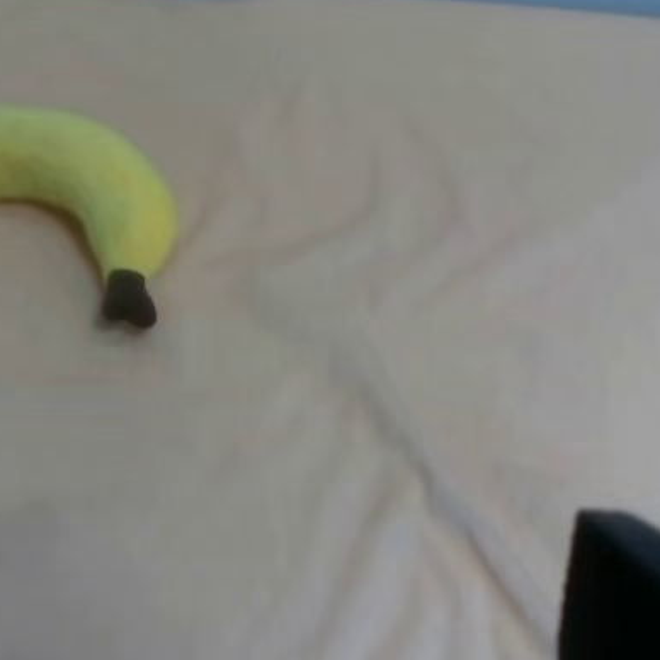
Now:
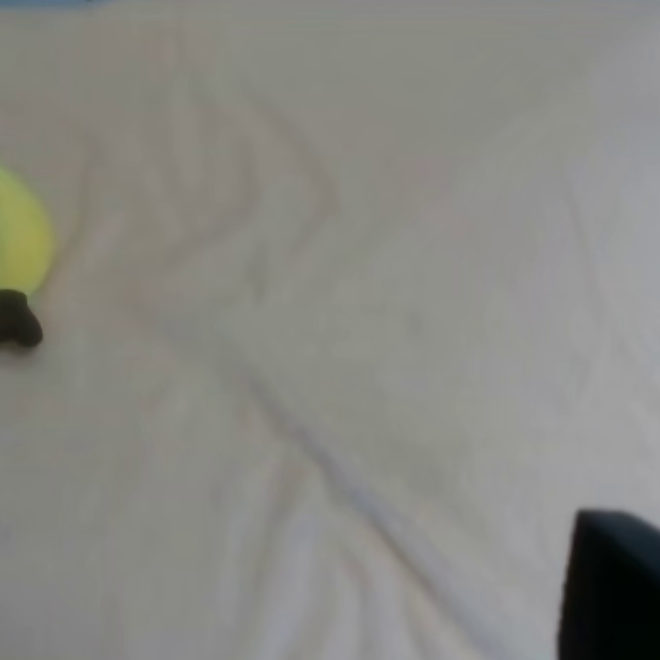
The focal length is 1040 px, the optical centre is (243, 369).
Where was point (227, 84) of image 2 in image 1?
[362, 87]
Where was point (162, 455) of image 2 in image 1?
[263, 447]
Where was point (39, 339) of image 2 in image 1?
[153, 322]
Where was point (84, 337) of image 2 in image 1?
[197, 323]
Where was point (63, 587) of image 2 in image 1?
[156, 564]
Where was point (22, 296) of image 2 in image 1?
[141, 278]
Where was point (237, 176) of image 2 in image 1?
[363, 179]
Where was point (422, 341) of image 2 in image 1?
[536, 363]
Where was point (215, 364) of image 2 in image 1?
[323, 364]
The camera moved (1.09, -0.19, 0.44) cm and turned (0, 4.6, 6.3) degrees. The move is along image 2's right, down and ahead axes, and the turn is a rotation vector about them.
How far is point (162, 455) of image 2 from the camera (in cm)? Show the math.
In image 1: (263, 447)
Lens distortion: small
Corrected for the turn = (263, 447) rotated by (0, -4.6, -6.3) degrees = (188, 449)
Parallax in x = 188 − 162 = 26 px
Pixels from centre = 188 − 243 = -55 px
Depth = (focal length × move right − pixels from centre × move ahead) ÷ parallax = (1040 × 1.09 − (-55) × 0.44) ÷ 26 = (1133.6 − (-24.2)) ÷ 26 = 1157.8 ÷ 26 = 44.5 cm
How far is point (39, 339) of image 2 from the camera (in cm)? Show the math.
In image 1: (153, 322)
Lens distortion: small
Corrected for the turn = (153, 322) rotated by (0, -4.6, -6.3) degrees = (64, 336)
Parallax in x = 64 − 39 = 25 px
Pixels from centre = 64 − 243 = -179 px
Depth = (focal length × move right − pixels from centre × move ahead) ÷ parallax = (1040 × 1.09 − (-179) × 0.44) ÷ 25 = (1133.6 − (-78.76)) ÷ 25 = 1212.36 ÷ 25 = 48.5 cm
